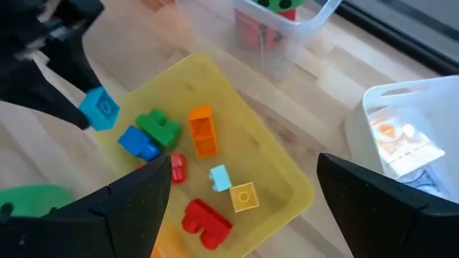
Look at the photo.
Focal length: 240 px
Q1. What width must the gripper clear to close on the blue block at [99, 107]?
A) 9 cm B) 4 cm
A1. B) 4 cm

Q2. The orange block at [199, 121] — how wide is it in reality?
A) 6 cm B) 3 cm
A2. B) 3 cm

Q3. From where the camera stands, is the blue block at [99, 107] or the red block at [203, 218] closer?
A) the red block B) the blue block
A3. B) the blue block

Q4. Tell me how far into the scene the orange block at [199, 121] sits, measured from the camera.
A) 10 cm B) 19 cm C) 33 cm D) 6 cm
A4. C) 33 cm

